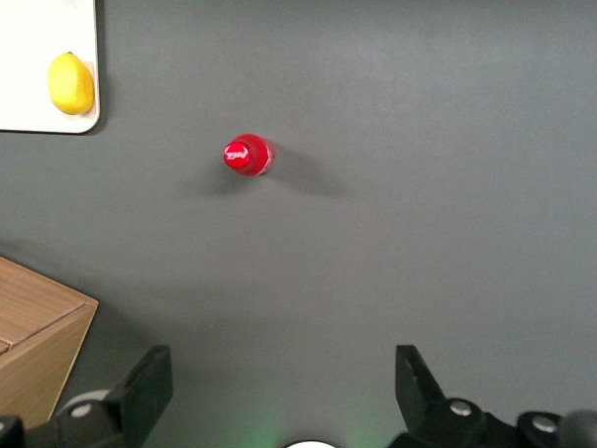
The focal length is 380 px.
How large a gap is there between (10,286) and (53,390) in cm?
17.9

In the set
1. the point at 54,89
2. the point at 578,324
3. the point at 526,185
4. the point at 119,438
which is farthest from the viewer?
the point at 578,324

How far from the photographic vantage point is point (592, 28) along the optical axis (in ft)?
1.763

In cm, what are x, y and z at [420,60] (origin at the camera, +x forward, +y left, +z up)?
(54.8, -17.7, 23.7)

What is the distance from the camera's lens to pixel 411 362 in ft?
0.406

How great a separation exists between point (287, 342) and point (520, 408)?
41.7 centimetres

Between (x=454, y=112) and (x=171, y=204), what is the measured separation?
449 millimetres

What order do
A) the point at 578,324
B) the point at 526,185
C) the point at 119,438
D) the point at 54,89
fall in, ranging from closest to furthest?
the point at 119,438
the point at 54,89
the point at 526,185
the point at 578,324

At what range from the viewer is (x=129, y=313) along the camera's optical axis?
0.620 meters

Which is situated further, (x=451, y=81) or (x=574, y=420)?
(x=451, y=81)

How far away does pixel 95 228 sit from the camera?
23.47 inches

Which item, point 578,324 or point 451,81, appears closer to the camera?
point 451,81

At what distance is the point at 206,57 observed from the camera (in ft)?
1.805

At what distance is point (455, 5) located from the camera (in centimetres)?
53.4

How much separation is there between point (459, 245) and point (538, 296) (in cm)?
16.0

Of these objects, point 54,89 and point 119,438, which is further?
point 54,89

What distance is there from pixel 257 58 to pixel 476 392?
2.113 ft

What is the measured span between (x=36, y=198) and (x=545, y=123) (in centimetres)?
78.3

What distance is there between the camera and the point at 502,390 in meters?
0.639

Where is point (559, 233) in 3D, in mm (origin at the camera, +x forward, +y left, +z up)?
(591, -412, -15)

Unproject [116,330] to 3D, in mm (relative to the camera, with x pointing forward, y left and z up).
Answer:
(626, 298, -174)

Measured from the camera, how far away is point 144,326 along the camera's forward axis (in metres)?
0.624

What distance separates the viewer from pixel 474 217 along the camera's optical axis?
0.587m
